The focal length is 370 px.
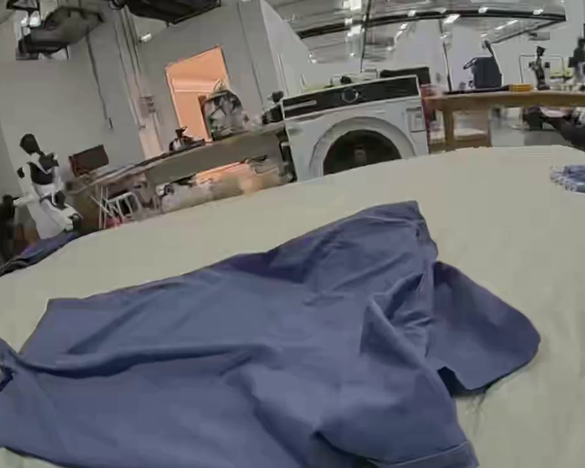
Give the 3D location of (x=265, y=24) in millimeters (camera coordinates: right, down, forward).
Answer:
(-524, -3710, 5878)

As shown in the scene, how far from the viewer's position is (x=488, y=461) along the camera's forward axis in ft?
0.533

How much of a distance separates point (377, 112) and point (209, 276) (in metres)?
1.232

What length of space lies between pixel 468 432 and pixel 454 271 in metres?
0.147

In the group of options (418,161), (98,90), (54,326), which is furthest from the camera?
(98,90)

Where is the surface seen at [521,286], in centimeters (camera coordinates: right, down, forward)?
(22.9, 4.4, 31.8)

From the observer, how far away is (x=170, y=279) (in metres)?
0.543

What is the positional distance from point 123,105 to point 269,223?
20.741ft

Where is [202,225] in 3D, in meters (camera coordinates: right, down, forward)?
(-0.220, -0.025, 0.883)

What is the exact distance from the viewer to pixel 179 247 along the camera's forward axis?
0.746 metres

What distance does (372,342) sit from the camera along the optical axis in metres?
0.271

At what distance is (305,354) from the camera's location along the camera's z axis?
0.980 ft

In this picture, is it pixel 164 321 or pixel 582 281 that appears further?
pixel 164 321

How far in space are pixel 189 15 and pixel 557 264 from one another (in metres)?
7.144

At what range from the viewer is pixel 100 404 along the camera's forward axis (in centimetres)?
30.6

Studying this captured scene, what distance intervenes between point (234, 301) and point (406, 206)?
247 millimetres

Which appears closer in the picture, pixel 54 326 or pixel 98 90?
pixel 54 326

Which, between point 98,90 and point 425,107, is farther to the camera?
point 98,90

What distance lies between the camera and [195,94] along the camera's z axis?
6543 mm

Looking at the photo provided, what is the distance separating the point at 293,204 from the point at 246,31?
6238 millimetres

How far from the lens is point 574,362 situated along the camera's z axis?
0.206 m

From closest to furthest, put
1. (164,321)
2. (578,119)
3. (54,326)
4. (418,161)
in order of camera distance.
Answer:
(164,321), (54,326), (418,161), (578,119)

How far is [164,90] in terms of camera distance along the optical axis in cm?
638.4
